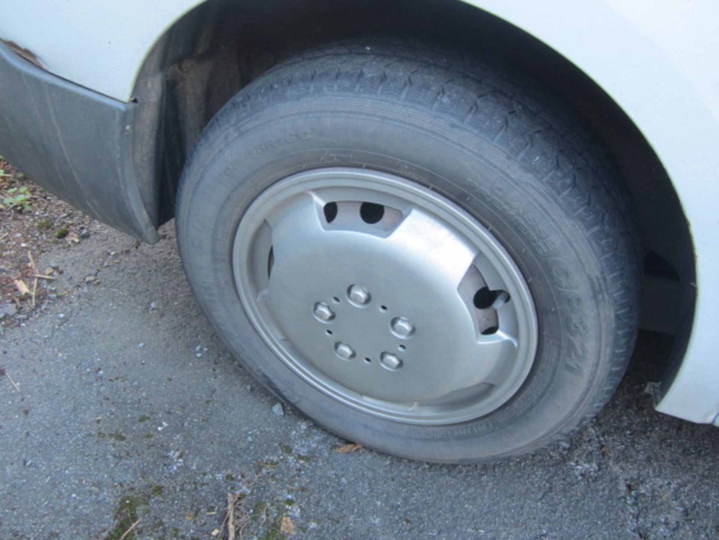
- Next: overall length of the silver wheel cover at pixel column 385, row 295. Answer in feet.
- 1.4 ft
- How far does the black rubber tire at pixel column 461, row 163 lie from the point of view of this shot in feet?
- 3.9 ft
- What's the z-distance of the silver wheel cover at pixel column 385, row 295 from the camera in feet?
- 4.3 ft
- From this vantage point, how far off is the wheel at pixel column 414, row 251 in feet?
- 4.2 ft
